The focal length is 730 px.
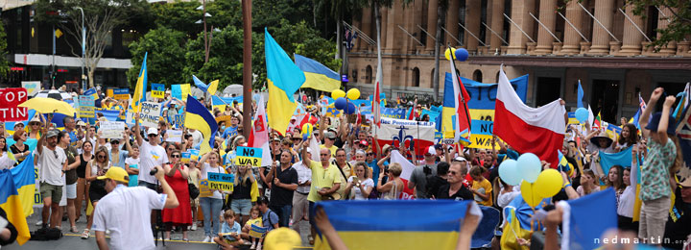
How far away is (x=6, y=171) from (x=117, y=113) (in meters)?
9.35

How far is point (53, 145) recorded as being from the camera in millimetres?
10883

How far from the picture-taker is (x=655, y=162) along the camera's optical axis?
738cm

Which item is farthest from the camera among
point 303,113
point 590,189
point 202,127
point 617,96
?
point 617,96

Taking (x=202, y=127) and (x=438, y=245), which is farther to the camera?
(x=202, y=127)

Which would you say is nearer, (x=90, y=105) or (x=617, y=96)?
(x=90, y=105)

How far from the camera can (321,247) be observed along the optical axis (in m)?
5.18

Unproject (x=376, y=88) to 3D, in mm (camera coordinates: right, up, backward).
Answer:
(611, 705, -14258)

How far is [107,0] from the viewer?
62.5 metres

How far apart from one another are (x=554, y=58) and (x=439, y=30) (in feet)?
39.4

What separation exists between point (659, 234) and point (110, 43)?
70928 millimetres

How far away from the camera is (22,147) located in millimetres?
11164

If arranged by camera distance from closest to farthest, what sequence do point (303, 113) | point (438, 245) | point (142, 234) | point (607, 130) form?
point (438, 245), point (142, 234), point (607, 130), point (303, 113)

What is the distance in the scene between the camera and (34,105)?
43.7 feet

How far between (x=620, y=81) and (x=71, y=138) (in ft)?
94.7

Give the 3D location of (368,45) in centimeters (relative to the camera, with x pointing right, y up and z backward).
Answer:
(183, 643, -5906)

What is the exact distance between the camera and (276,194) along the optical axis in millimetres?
10602

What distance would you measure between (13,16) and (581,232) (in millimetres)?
76473

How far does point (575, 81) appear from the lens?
38250 mm

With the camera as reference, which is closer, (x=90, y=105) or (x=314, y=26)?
(x=90, y=105)

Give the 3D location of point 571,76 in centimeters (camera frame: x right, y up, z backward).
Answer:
(1188, 255, -3825)

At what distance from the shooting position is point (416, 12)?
52719mm

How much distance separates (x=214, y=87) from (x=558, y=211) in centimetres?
1843
